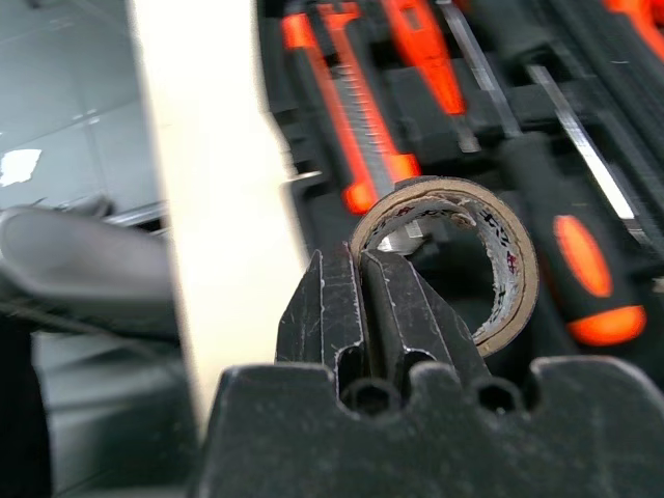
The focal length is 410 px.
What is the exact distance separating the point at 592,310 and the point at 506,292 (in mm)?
53

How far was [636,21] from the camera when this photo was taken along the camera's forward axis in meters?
0.186

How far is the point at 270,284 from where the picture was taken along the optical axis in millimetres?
170

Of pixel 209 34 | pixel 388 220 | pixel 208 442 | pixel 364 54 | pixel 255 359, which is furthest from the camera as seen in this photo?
pixel 209 34

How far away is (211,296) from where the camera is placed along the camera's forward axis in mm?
170

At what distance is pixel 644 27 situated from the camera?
185mm

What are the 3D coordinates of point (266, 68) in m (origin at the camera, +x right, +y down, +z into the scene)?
(-0.029, -0.080, 0.188)

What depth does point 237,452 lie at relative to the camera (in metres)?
0.041

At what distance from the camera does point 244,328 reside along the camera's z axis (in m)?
0.163

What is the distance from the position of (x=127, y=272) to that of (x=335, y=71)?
26.7 cm

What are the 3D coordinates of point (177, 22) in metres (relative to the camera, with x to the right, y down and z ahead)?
(-0.090, -0.132, 0.243)

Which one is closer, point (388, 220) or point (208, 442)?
point (208, 442)

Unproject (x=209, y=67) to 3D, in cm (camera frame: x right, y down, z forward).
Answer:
(-6.6, -9.7, 22.6)

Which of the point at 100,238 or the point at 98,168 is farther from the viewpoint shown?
the point at 98,168

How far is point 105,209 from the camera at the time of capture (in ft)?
3.550

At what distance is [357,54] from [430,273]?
113 mm

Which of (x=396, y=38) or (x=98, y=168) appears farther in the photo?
(x=98, y=168)

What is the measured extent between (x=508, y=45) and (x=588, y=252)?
0.334ft

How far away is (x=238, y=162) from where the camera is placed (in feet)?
0.647

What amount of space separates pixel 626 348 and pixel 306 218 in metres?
0.119

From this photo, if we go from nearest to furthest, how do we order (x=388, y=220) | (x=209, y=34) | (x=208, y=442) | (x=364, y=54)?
1. (x=208, y=442)
2. (x=388, y=220)
3. (x=364, y=54)
4. (x=209, y=34)

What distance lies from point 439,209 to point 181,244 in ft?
0.383

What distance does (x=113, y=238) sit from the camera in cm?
37.0
